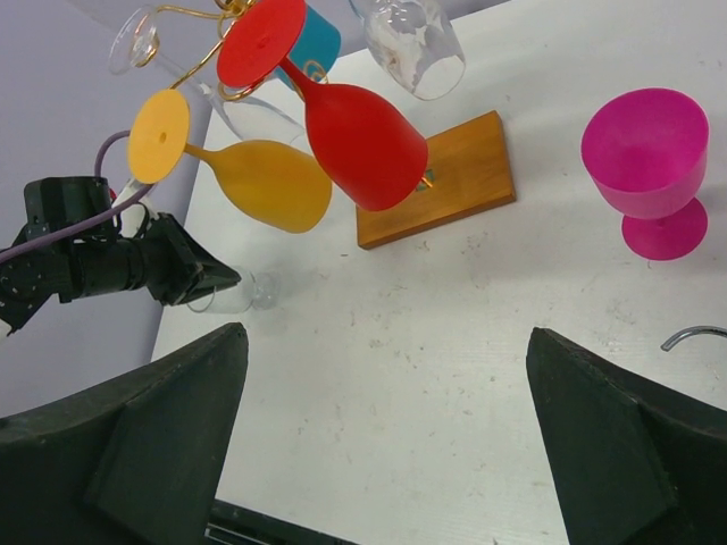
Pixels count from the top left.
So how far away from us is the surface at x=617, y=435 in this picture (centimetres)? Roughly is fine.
9cm
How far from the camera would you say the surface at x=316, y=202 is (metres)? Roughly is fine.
0.49m
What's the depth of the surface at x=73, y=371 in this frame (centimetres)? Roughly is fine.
79cm
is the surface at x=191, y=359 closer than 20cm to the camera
yes
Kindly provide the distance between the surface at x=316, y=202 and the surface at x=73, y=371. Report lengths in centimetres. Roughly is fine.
55cm
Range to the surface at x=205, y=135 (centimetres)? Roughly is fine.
99cm
